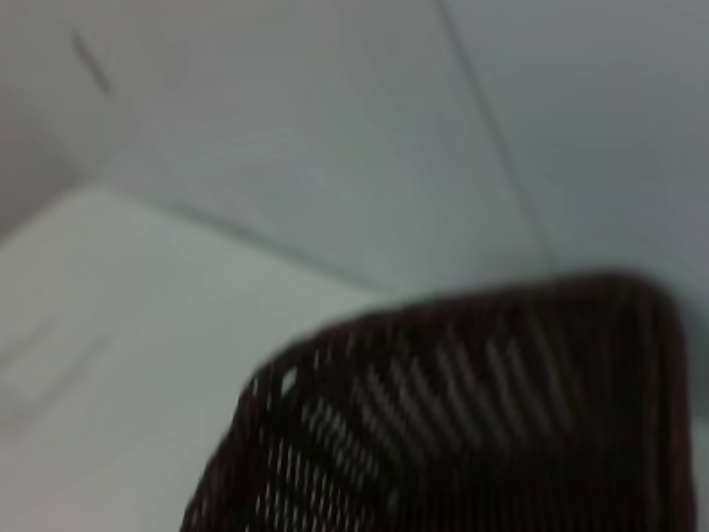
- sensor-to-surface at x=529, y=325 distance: 45.0 cm
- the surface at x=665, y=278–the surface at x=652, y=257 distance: 1.1 cm
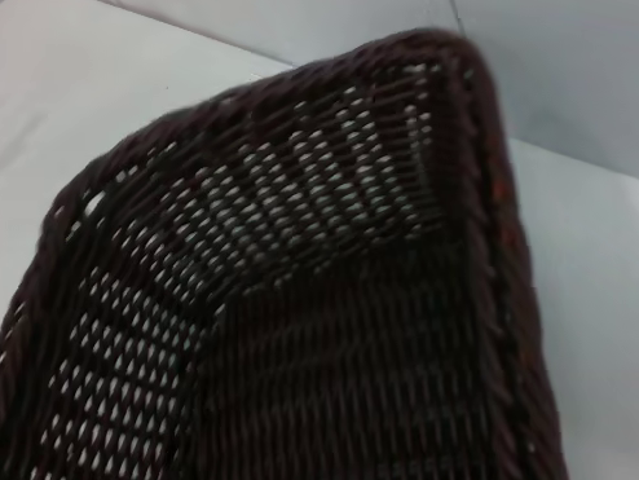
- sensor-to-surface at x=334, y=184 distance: 34.2 cm
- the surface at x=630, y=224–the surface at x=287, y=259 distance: 15.4 cm
